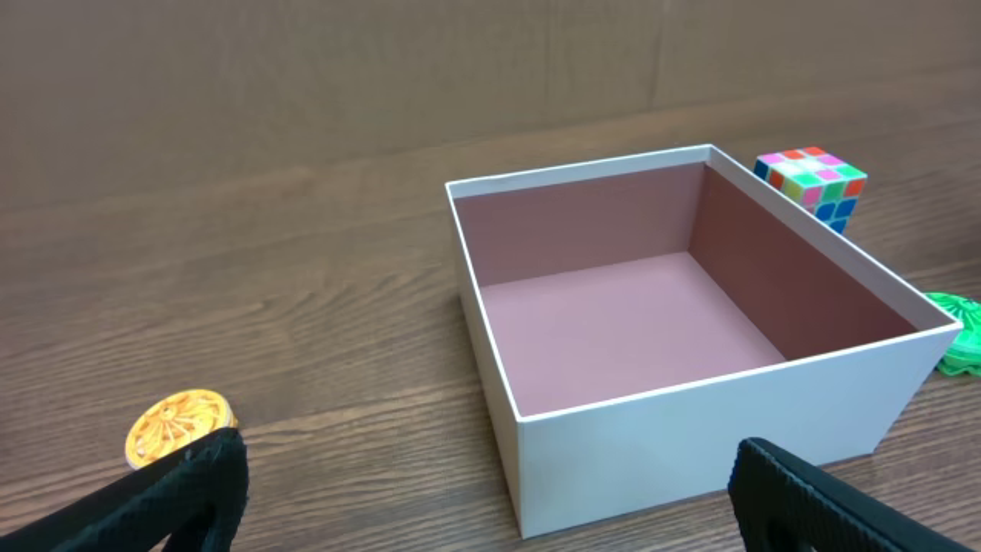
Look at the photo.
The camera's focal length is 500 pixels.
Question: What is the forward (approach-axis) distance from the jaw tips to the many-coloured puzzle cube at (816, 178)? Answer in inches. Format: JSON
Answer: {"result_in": 11.6}

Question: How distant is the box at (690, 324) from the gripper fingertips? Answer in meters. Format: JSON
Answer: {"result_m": 0.275}

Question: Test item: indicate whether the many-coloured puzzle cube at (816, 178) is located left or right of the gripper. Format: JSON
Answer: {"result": "right"}

